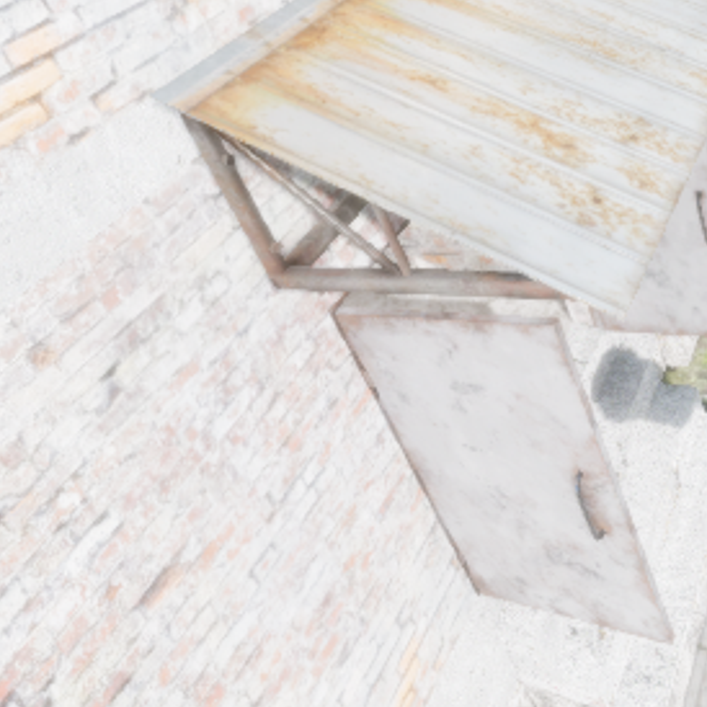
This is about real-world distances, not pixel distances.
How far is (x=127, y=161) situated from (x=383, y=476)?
2.11 metres

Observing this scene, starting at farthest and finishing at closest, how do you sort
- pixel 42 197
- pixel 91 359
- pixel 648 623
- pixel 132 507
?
pixel 648 623
pixel 132 507
pixel 91 359
pixel 42 197

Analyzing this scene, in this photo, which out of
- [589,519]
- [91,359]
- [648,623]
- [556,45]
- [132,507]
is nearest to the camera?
[91,359]

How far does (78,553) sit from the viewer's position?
3200mm

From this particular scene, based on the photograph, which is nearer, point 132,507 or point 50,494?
point 50,494

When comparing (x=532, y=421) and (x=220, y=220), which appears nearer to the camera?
(x=220, y=220)

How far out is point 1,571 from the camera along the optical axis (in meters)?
3.00

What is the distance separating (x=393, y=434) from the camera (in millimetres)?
4480

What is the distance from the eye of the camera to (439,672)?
16.3 ft

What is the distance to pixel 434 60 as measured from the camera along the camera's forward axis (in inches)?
135

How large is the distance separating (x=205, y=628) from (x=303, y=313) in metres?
1.30

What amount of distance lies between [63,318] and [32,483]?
537mm

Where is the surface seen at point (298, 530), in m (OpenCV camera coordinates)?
(-0.22, 0.74, 4.01)

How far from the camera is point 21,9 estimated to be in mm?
2753

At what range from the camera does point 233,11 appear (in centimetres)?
339

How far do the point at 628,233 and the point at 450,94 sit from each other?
98cm

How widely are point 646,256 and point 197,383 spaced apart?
5.97 ft

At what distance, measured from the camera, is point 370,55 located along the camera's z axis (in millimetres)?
3412

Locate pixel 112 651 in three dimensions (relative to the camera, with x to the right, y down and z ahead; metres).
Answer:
(-0.81, 1.00, 3.35)

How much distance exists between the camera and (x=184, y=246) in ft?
11.0

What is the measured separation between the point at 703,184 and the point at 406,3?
2.48 m

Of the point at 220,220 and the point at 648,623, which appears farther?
the point at 648,623

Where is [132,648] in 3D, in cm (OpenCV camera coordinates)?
(-76, 101, 342)
